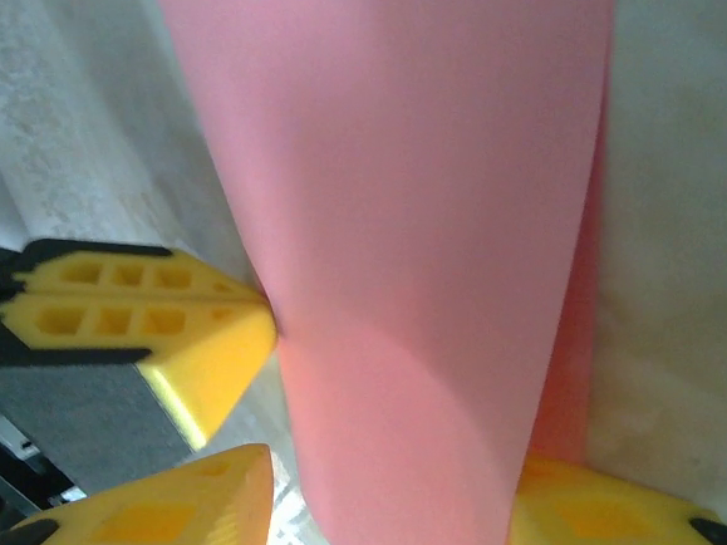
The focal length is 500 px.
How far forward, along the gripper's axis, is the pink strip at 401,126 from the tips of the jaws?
Roughly 0.013 metres.
